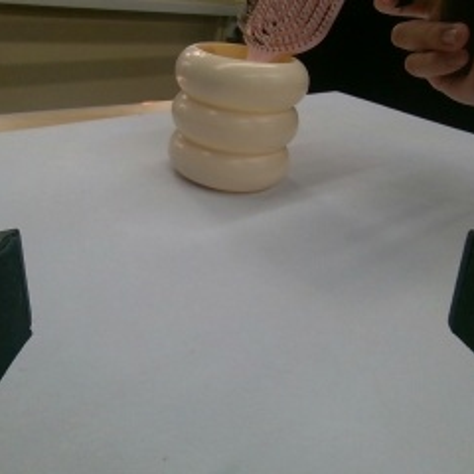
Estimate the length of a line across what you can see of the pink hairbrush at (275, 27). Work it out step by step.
True size: about 6.7 cm
Opposite edges: (241, 27), (330, 27)
Apparent size = 330 - 241 = 89 px
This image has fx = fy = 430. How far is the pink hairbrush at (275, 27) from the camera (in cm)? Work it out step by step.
Distance = focal length * true size / apparent size = 430 * 6.7 / 89 = 32.4 cm
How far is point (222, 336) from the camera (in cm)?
21.0
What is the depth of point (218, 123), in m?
0.314
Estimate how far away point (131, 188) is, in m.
0.335
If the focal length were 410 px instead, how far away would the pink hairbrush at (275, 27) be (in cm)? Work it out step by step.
Distance = focal length * true size / apparent size = 410 * 6.7 / 89 = 30.9 cm
